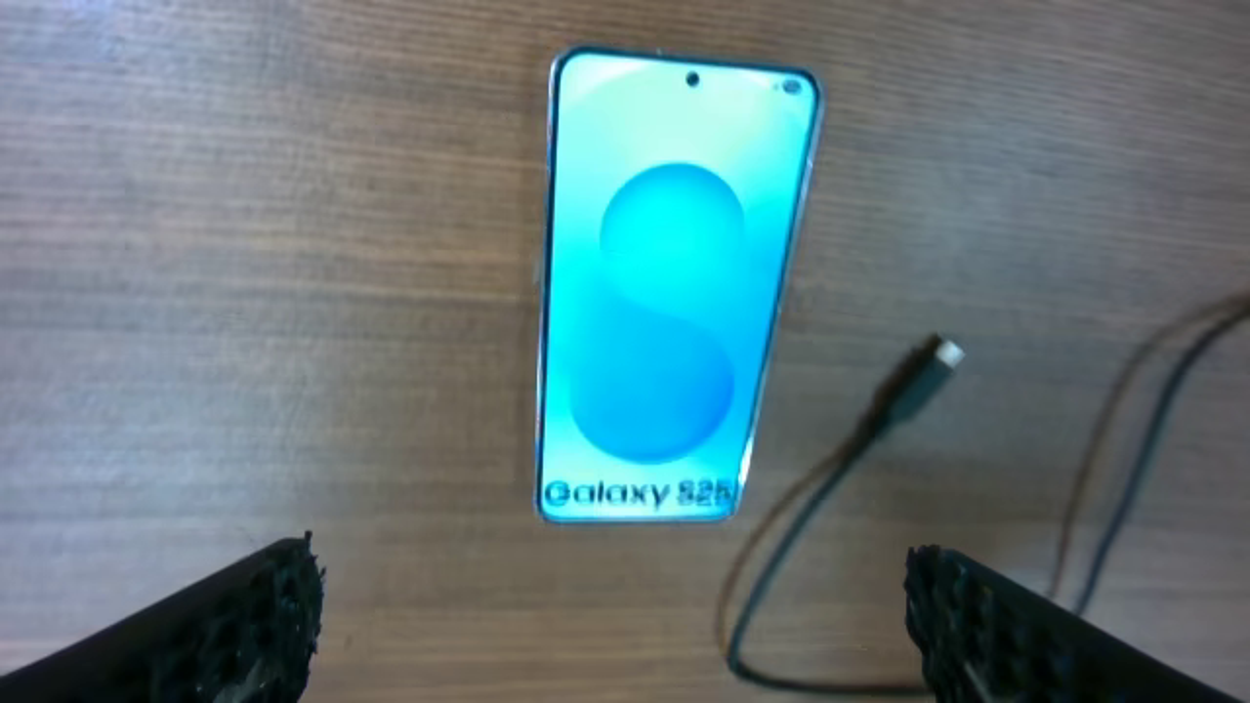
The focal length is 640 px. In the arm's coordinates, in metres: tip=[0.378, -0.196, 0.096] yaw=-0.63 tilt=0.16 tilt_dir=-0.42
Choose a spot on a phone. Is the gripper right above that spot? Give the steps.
Phone: pixel (678, 133)
Where the gripper would land: (570, 328)
Error right in the picture ≈ 0.030 m
Error up in the picture ≈ 0.054 m
Picture right, in the arm's axes = (cos(yaw), sin(yaw)) = (cos(-0.63), sin(-0.63)) = (0.808, -0.589)
Picture up, in the arm's axes = (-sin(yaw), cos(yaw)) = (0.589, 0.808)
Move = error right * picture right + error up * picture up = 0.030 * (0.808, -0.589) + 0.054 * (0.589, 0.808) = (0.056, 0.026) m
Target = tip + move = (0.378, -0.196) + (0.056, 0.026) = (0.434, -0.170) m
Distance to move = sqrt(0.056^2 + 0.026^2) = 0.062 m
Lined up (within 0.02 m)? 0.062 >= 0.02, so no
